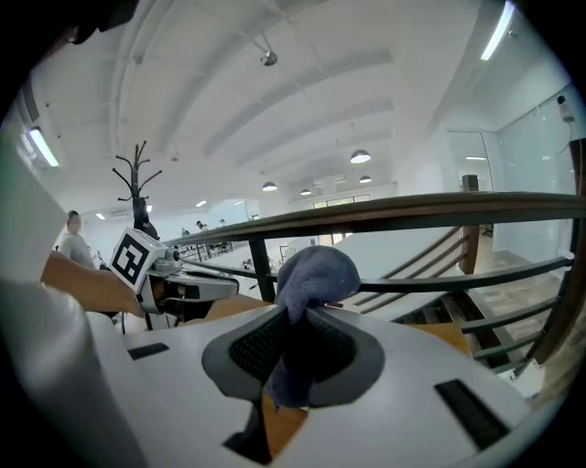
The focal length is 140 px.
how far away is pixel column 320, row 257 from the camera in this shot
0.12 metres

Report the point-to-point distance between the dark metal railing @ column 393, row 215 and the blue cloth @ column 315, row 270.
0.28 metres

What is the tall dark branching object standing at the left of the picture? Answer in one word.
Coatrack

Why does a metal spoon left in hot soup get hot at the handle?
Metal conducts heat well, so heat travels from the soup up the spoon.

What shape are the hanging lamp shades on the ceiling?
They are rounded, like domes.

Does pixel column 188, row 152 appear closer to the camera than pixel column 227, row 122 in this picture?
nope

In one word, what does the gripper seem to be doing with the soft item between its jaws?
Holding

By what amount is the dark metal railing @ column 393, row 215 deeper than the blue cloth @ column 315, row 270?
0.17 metres

